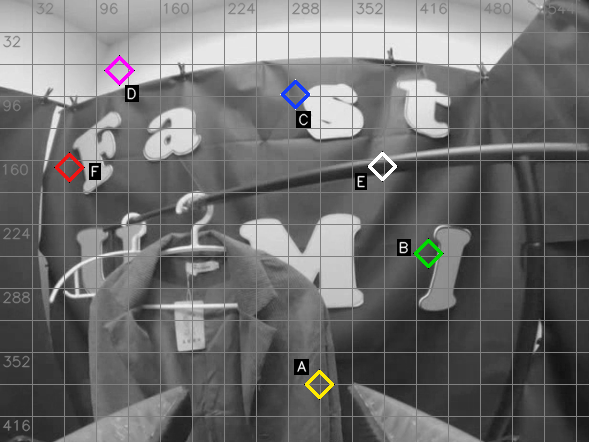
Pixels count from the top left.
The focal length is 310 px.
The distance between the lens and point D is 1401 mm.
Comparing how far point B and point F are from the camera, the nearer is point B.
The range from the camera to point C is 1019 mm.
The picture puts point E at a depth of 289 mm.
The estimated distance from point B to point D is 1914 mm.
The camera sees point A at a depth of 390 mm.
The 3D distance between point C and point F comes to 951 mm.
